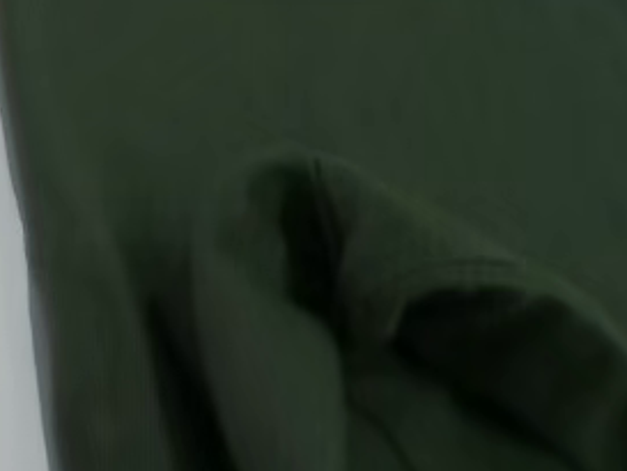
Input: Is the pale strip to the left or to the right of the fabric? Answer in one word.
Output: Left
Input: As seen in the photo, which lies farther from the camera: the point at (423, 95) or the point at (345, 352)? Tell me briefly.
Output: The point at (423, 95).
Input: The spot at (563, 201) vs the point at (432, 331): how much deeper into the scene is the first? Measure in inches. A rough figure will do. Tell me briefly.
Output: Around 3 inches, I think.
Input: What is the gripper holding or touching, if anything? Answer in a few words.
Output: No gripper is visible
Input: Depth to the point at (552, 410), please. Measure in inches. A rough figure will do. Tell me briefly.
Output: 12 inches.
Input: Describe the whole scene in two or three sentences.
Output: A dark green piece of fabric fills almost the entire view, with a smooth area at the top and deep folds and shadowed hollows lower down. A narrow pale grey strip shows along one side. The picture is dim and blurry, so it is hard to tell what the fabric item is.
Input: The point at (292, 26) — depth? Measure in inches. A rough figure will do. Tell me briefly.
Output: Approximately 14 inches.
